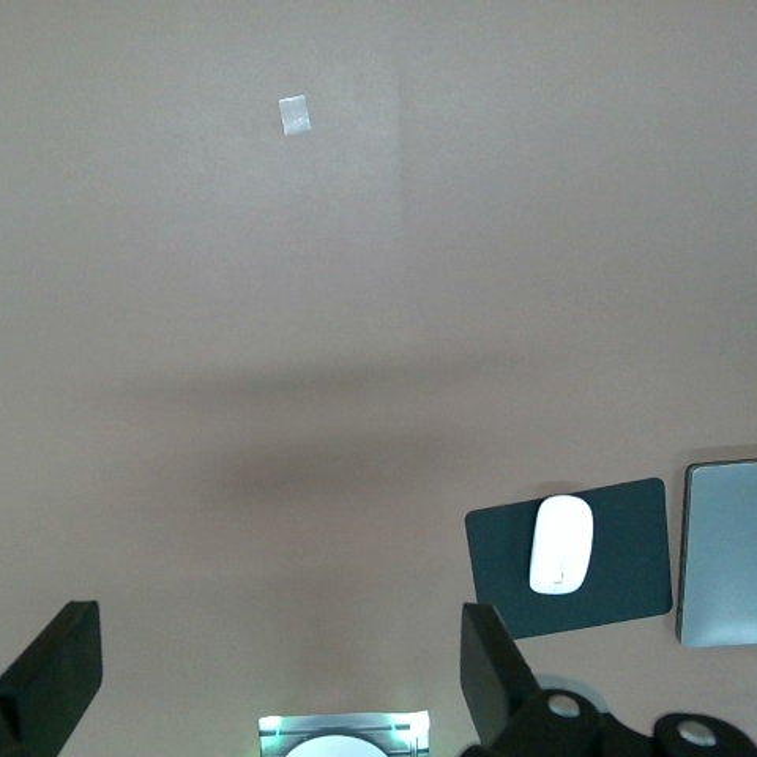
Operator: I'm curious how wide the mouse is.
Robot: Around 5.8 cm.
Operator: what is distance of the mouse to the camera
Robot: Around 61.8 cm.
